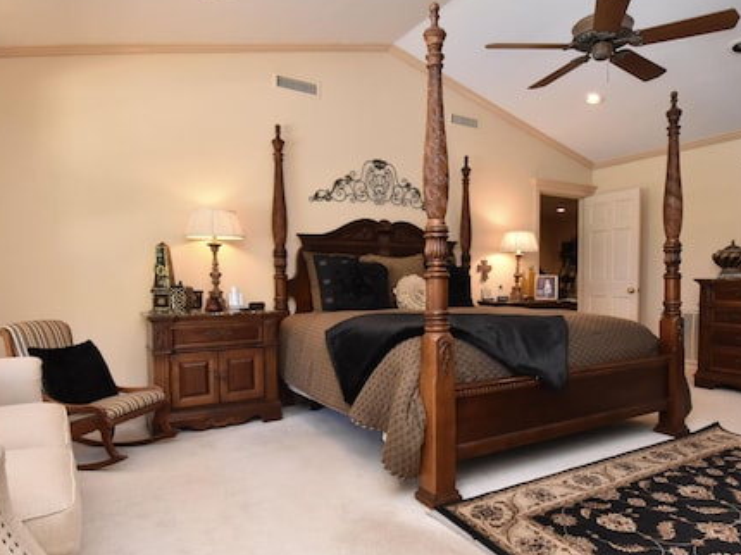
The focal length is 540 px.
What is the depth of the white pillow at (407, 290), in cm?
442.6
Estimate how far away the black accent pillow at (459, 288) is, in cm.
490.6
